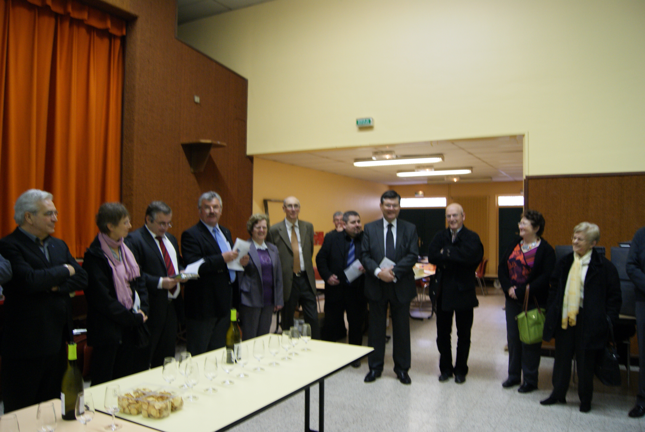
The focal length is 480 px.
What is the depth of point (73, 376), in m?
1.842
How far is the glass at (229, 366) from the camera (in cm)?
231.1
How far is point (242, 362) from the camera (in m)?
2.395
